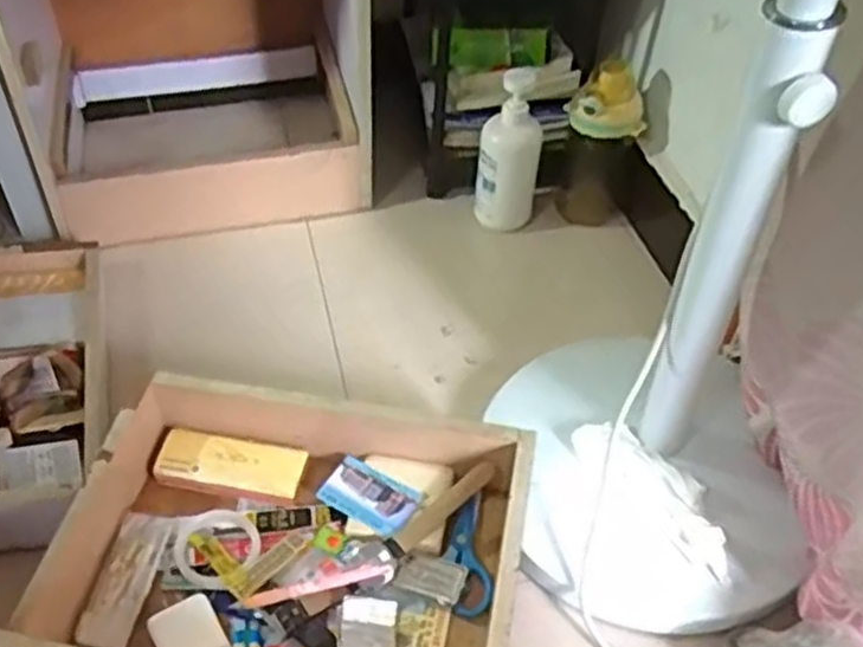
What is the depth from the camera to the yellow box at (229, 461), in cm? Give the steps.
Opposite edges: (156, 454), (301, 478)
Physical span across the line of sight ≈ 14.0 cm
Span in the image = √((301 − 156)² + (478 − 454)²) = 147 px
Focal length ≈ 870 px
Distance from the camera = focal length × physical span / span in the image = 870 × 14.0 / 147 = 82.9 cm
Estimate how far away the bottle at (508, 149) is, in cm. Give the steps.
Opposite edges: (521, 67), (498, 232)
Physical span across the line of sight ≈ 20.3 cm
Span in the image = √((521 − 498)² + (232 − 67)²) = 167 px
Distance from the camera = focal length × physical span / span in the image = 870 × 20.3 / 167 = 105.8 cm
